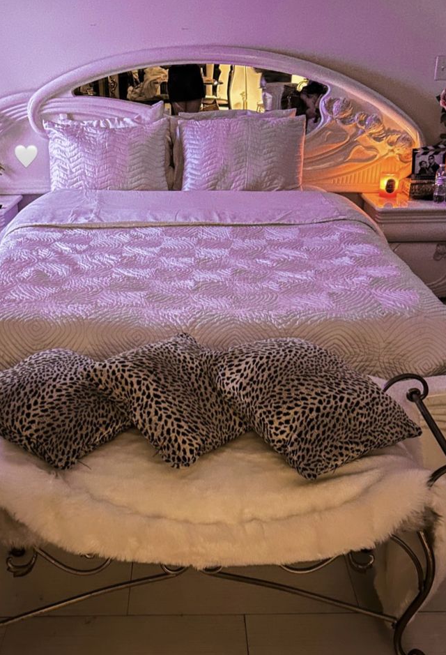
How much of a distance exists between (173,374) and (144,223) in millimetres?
1223

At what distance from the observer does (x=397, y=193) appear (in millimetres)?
3253

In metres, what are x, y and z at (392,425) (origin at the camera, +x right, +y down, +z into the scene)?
(0.34, 0.20, 1.23)

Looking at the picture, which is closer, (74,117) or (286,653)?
(286,653)

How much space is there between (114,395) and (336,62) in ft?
8.08

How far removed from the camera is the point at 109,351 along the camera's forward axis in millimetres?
1592

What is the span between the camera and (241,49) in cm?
299

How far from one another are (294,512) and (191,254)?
1.17 metres

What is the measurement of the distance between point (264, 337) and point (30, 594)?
874 mm

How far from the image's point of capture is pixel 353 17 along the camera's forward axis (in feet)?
9.75

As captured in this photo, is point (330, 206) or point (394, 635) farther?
point (330, 206)

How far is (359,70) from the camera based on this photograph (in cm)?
307

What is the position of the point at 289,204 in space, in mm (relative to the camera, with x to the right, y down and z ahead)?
(284, -524, 2591)

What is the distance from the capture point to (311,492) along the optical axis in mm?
1133

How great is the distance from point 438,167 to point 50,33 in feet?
6.66

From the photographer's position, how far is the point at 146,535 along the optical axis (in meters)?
1.08

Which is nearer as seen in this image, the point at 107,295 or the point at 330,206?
the point at 107,295

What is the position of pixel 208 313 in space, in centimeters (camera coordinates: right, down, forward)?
(-4, -4, 166)

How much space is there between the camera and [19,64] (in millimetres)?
3029

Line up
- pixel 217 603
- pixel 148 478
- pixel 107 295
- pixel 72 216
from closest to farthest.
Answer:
pixel 148 478
pixel 217 603
pixel 107 295
pixel 72 216

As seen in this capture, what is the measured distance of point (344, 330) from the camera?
64.0 inches

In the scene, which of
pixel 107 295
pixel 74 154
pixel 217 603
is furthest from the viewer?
pixel 74 154

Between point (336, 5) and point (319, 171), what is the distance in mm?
782
